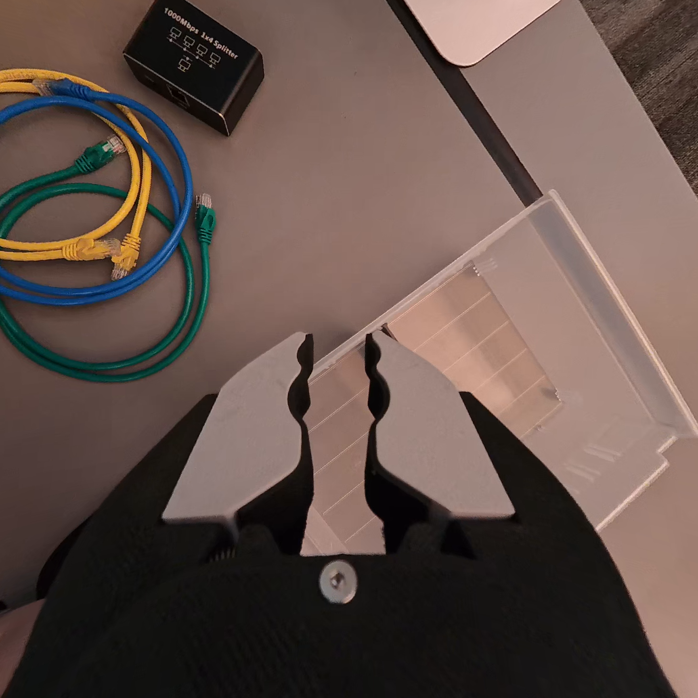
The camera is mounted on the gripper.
Question: checking depth order, the spot at x=136, y=24 or the spot at x=397, y=451 nearer the camera?
Answer: The spot at x=397, y=451.

Question: Which object lies further away from the lens, the spot at x=284, y=468 or the spot at x=627, y=151?
Answer: The spot at x=627, y=151.

Question: How do the spot at x=637, y=219 and the spot at x=355, y=130 compare, which is closer to the camera?
Answer: Looks like the spot at x=355, y=130.

Question: how far apart the spot at x=267, y=68 and the spot at x=136, y=24
Round it.
Answer: I'd say 11 cm.

Question: In three-dimensional space, how far apart are the spot at x=355, y=130 and the spot at x=637, y=219? Round it.
Answer: ~31 cm

Question: What's the camera depth reading for the spot at x=267, y=68? Round it.
Answer: Depth: 29 cm.

Question: What distance separates the spot at x=627, y=151 from the spot at x=397, y=451? Round it.
Answer: Looks like 46 cm.

